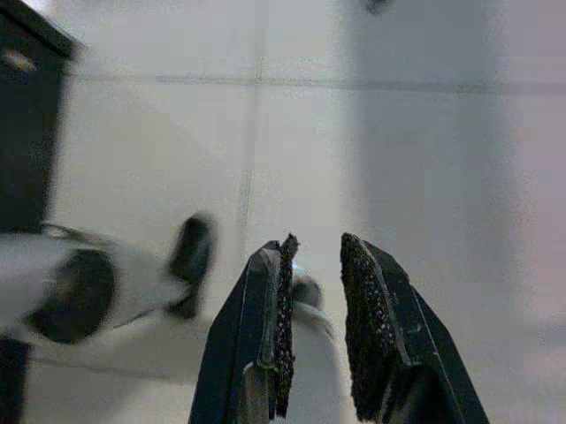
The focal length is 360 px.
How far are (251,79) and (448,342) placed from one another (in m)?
0.645

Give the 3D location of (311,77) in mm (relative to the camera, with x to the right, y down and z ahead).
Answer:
(51, -234, 647)

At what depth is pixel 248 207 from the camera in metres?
0.630

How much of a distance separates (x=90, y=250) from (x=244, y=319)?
277 mm

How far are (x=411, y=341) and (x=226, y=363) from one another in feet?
0.117

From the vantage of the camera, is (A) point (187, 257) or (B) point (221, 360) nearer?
(B) point (221, 360)

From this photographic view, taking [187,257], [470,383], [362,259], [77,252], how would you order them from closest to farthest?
[470,383], [362,259], [77,252], [187,257]

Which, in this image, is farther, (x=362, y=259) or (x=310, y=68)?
(x=310, y=68)

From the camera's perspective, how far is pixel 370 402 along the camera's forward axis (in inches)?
3.03

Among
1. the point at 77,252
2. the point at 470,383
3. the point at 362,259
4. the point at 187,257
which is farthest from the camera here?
the point at 187,257

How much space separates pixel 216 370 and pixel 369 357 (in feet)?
0.107

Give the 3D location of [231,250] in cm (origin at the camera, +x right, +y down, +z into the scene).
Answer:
(-9.0, 7.5, 61.8)

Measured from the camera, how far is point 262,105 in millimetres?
664

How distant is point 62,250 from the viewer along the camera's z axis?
0.917 feet

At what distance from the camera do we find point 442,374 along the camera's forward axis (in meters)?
0.064

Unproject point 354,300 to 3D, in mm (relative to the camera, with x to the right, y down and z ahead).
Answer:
(18, 24, 93)

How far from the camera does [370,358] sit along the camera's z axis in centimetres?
7.6

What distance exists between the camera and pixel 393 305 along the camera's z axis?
0.251ft

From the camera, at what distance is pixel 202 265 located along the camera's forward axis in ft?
1.890

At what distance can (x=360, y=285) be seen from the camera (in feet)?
0.284

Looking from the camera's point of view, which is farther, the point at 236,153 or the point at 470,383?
the point at 236,153

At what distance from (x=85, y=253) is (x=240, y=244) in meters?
0.335

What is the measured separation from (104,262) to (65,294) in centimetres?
4.4
